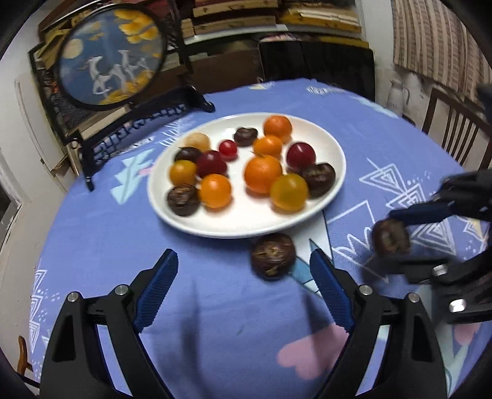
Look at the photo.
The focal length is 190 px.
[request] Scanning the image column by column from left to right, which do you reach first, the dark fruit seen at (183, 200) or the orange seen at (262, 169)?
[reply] the dark fruit
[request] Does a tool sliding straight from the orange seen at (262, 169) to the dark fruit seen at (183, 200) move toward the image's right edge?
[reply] no
